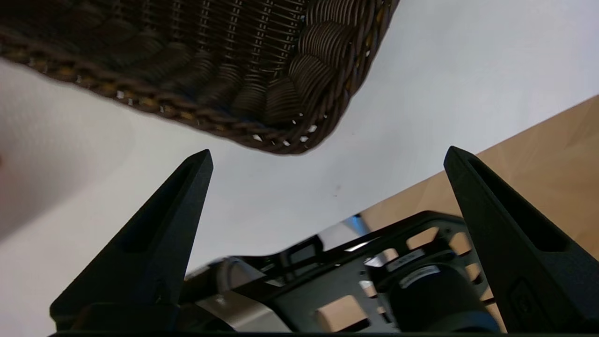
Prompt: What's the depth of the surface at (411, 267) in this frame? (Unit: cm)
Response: 30.2 cm

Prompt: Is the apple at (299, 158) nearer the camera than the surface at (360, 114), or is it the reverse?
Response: I don't see an apple.

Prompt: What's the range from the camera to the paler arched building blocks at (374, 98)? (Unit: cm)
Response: I can't tell, because I don't see any paler arched building blocks.

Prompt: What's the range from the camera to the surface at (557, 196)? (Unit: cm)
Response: 126.7 cm

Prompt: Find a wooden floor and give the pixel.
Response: (538, 155)

